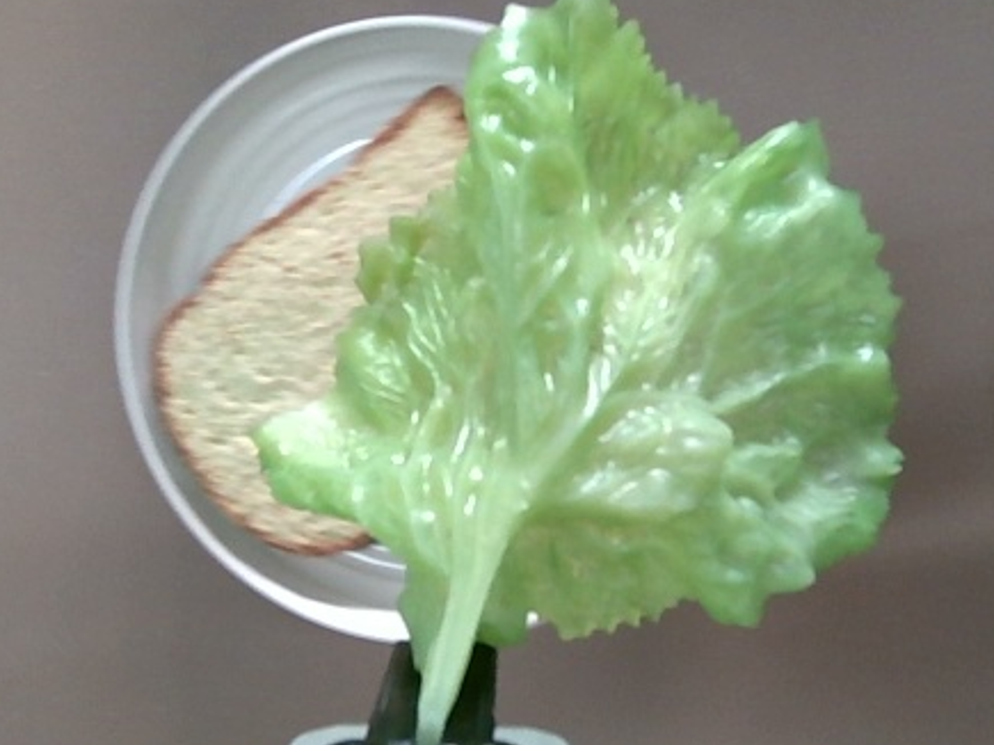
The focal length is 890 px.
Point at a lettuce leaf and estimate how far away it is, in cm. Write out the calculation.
Pixel: (608, 405)
Edge pixels: (316, 508), (839, 190)
Span in pixels = √((839 − 316)² + (508 − 190)²) = 612 px
True span ≈ 10.4 cm
Depth = focal length × true span / span in pixels = 890 × 10.4 / 612 = 15.1 cm
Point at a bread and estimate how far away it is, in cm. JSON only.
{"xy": [243, 350], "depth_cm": 28.8}
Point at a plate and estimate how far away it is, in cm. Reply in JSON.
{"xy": [289, 119], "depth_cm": 29.1}
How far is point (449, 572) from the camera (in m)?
0.136
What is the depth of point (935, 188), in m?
0.269
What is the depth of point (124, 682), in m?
0.345
